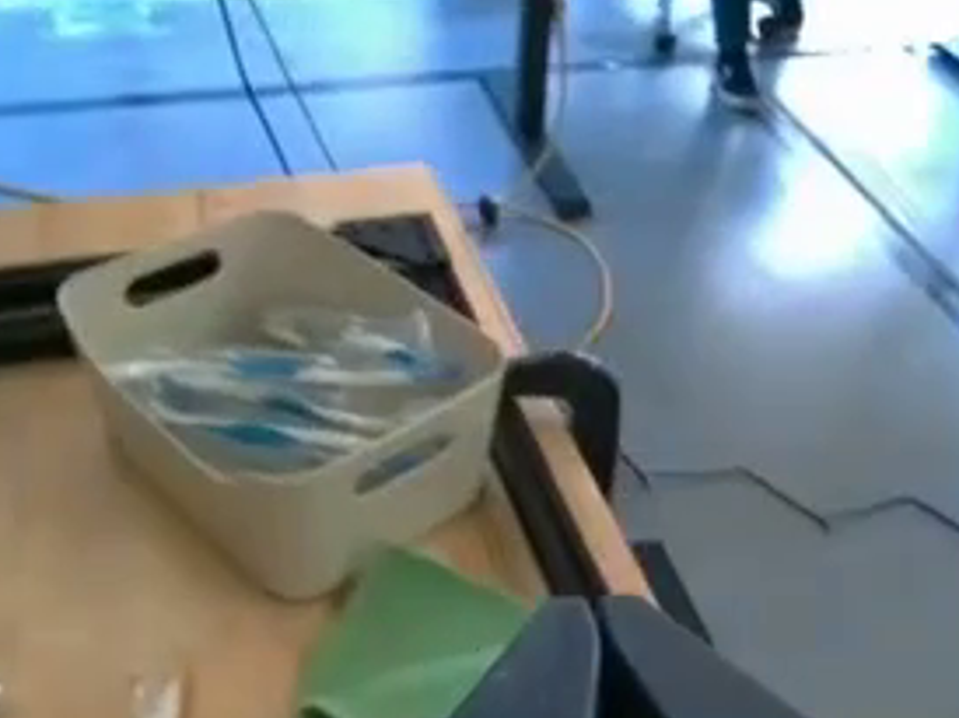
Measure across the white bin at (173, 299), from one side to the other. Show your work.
Real span ~ 15.6 cm
Opposite edges: (168, 497), (385, 268)
Apparent span = sqrt((385 - 168)**2 + (497 - 268)**2) = 315 px
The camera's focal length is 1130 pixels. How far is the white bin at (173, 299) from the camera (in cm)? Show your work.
Distance from the camera = focal length * real span / apparent span = 1130 * 15.6 / 315 = 56.0 cm
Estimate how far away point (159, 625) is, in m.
0.49
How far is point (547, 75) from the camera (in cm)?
275.6
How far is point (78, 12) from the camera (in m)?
3.26
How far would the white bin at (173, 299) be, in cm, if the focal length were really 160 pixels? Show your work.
Distance from the camera = focal length * real span / apparent span = 160 * 15.6 / 315 = 7.9 cm
